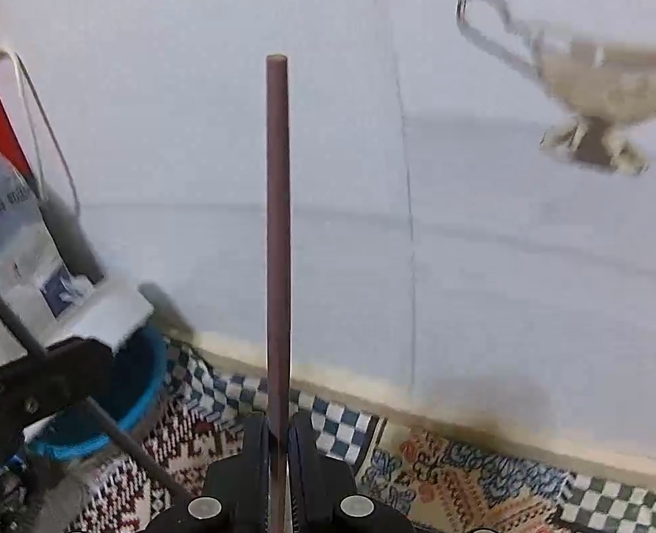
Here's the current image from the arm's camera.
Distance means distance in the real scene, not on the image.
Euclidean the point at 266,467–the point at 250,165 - 21.1 centimetres
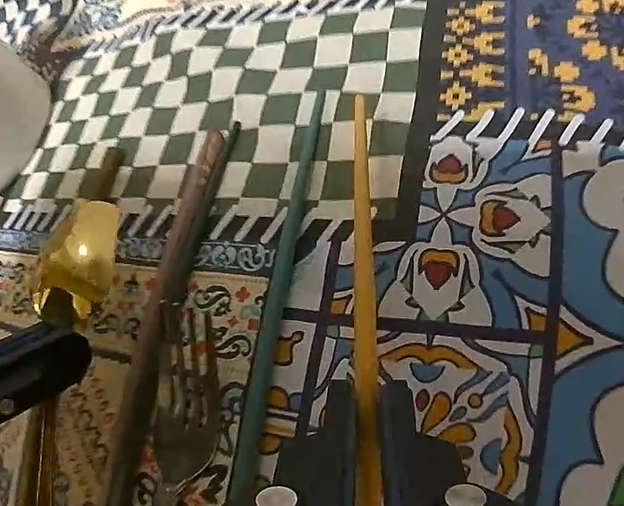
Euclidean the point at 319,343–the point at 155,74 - 15.5 centimetres
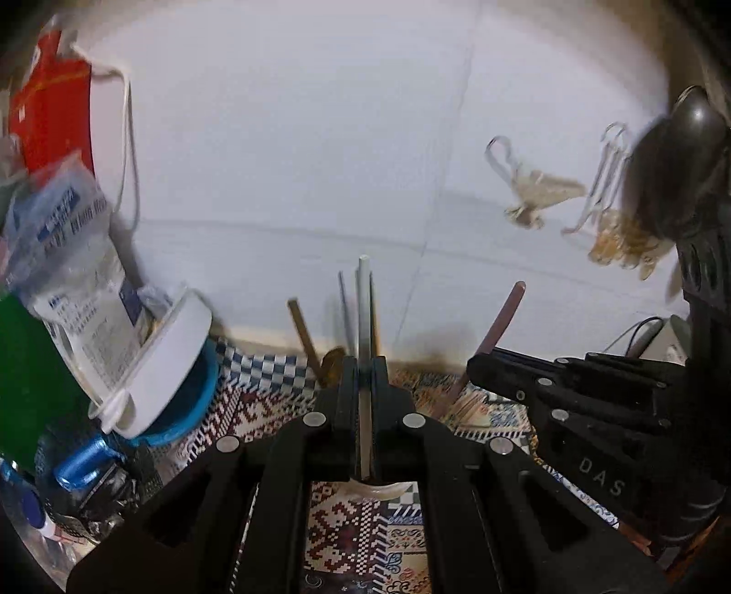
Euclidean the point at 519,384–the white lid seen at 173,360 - 24.4 centimetres
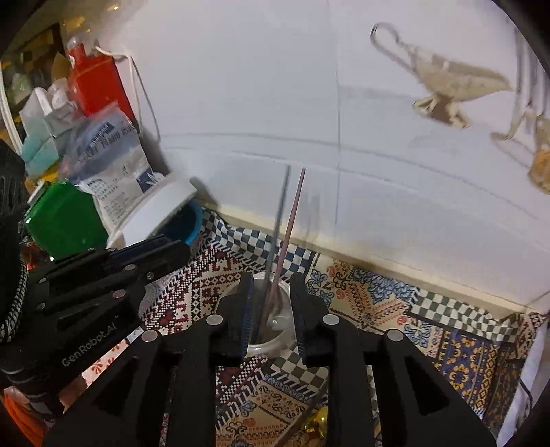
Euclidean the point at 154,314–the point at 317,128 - 38.3 centimetres
